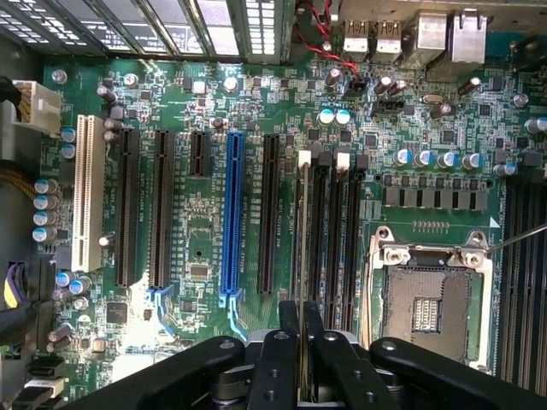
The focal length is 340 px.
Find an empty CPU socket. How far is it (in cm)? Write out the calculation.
Position in the image: (426, 307)
Endpoints: (368, 292), (491, 298)
Apparent span = sqrt((491 - 368)^2 + (298 - 292)^2) = 123 px
True span ≈ 7.3 cm
Depth = focal length * true span / apparent span = 340 * 7.3 / 123 = 20.2 cm
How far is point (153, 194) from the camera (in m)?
0.188
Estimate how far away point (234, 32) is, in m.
0.159
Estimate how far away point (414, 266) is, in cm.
19.5
